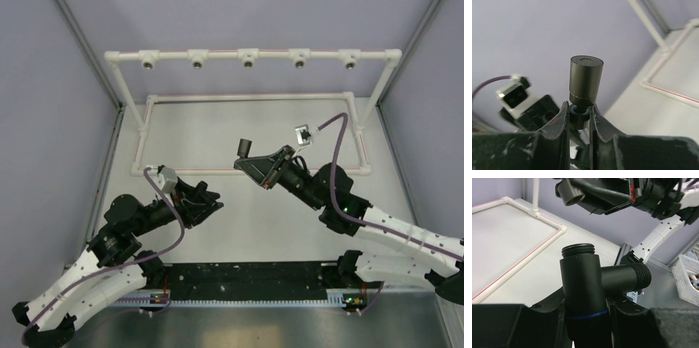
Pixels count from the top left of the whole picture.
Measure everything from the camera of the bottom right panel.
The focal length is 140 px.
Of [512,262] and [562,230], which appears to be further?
[562,230]

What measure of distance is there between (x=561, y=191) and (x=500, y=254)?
512mm

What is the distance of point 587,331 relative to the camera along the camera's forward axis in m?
0.074

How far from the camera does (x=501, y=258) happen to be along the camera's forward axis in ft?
1.726

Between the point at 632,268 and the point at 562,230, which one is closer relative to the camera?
the point at 632,268

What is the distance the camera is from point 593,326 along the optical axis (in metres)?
0.051

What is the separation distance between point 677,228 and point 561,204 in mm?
654

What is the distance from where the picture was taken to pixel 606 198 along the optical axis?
157mm

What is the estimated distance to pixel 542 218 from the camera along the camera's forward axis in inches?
29.91

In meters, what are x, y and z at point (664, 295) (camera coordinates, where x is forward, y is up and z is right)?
(0.637, -0.149, 0.356)

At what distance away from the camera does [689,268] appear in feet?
2.460

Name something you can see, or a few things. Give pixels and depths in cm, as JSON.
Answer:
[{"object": "T-shaped black faucet", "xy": [580, 281], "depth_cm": 7.3}, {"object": "white basket", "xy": [688, 278], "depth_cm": 61.8}]

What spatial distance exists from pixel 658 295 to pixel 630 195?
1.914 feet

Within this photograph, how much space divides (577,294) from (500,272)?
0.508 meters

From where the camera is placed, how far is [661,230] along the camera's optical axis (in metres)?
0.488

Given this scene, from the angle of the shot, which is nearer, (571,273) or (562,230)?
(571,273)

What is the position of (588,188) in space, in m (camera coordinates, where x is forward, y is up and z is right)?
(0.138, 0.075, 0.002)

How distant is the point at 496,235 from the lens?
23.54 inches
